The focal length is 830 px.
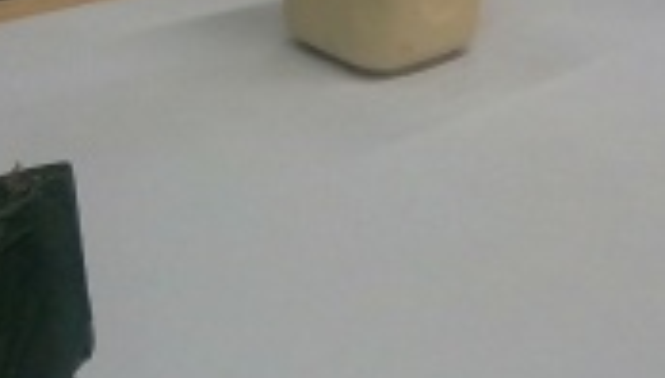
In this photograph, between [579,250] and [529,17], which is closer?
[579,250]

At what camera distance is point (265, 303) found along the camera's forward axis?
25.3 centimetres

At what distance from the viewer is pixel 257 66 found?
411 millimetres

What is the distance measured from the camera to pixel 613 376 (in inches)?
8.87

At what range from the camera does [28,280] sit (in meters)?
0.081

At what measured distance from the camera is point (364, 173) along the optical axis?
321mm

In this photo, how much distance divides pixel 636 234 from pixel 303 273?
118 mm

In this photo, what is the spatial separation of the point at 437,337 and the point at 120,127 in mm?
176

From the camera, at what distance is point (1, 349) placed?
77 mm

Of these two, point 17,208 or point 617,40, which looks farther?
point 617,40

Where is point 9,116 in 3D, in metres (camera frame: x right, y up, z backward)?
(-0.133, 0.031, -0.360)

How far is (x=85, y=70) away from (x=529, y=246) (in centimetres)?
23.4

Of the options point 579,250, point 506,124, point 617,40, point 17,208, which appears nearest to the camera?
point 17,208

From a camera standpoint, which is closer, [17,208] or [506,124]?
[17,208]

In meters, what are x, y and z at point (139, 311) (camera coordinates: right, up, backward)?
(-0.056, -0.036, -0.251)

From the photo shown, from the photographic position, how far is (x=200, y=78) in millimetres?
397

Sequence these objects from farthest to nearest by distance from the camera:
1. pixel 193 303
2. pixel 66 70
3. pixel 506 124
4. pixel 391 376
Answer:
pixel 66 70 > pixel 506 124 > pixel 193 303 > pixel 391 376

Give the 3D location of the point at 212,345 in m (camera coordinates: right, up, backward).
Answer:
(-0.033, -0.044, -0.238)

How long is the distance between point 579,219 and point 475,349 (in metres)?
0.083

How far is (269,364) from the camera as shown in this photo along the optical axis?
0.756 feet

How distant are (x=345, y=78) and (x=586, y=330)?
0.198m

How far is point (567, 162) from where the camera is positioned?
33.1 cm

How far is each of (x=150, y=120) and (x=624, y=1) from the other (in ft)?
1.038
